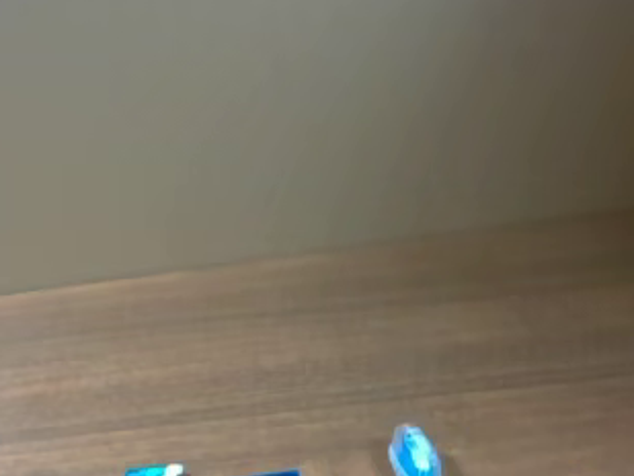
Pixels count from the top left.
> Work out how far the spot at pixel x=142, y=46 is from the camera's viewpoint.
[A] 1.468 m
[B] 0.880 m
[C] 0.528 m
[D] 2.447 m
C
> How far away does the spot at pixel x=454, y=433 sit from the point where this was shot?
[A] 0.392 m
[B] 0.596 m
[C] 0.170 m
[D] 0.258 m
A
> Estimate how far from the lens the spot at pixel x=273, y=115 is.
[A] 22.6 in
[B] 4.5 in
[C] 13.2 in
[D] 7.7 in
A
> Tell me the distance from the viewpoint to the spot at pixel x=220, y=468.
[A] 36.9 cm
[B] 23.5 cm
A
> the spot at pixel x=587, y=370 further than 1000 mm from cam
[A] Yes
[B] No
B
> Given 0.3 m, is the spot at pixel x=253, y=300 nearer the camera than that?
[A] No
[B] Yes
A
